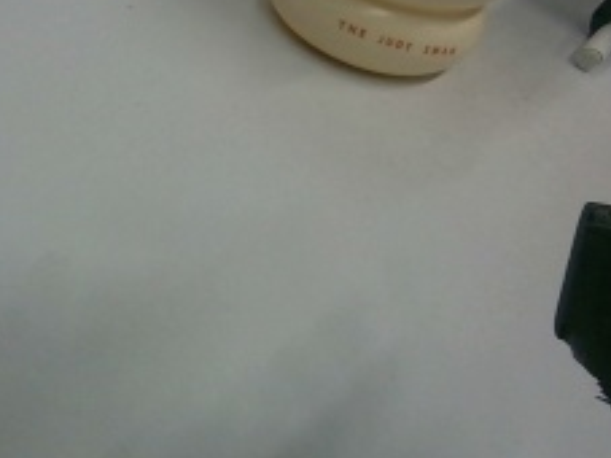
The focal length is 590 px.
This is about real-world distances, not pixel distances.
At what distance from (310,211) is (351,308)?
37 mm

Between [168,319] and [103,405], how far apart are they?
1.13 inches

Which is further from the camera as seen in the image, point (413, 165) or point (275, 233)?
point (413, 165)

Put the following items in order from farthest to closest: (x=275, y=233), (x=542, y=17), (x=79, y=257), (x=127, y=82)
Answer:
1. (x=542, y=17)
2. (x=127, y=82)
3. (x=275, y=233)
4. (x=79, y=257)

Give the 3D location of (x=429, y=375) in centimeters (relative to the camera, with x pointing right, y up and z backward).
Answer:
(3.4, -4.1, -17.3)

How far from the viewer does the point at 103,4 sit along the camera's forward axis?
0.769 feet

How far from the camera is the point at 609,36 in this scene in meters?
0.333

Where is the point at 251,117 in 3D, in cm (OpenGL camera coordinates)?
(-2.1, 4.2, -21.9)

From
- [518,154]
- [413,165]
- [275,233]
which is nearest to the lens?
[275,233]

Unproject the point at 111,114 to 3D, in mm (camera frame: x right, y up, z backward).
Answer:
(-68, 40, -196)

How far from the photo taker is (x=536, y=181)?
0.817 feet

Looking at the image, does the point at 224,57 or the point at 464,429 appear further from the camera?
the point at 224,57

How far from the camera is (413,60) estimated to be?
0.815ft

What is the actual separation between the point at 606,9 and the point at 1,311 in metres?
0.348

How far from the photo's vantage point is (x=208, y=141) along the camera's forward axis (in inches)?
7.99

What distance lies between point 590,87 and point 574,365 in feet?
0.585

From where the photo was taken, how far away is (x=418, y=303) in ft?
0.619

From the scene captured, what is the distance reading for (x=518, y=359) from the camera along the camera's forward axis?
18.8cm

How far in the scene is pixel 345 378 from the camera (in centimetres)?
16.3

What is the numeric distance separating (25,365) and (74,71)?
0.115 m

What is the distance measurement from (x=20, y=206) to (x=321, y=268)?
3.64 inches

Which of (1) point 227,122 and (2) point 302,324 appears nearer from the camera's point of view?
(2) point 302,324

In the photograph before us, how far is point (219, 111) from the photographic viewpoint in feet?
0.703
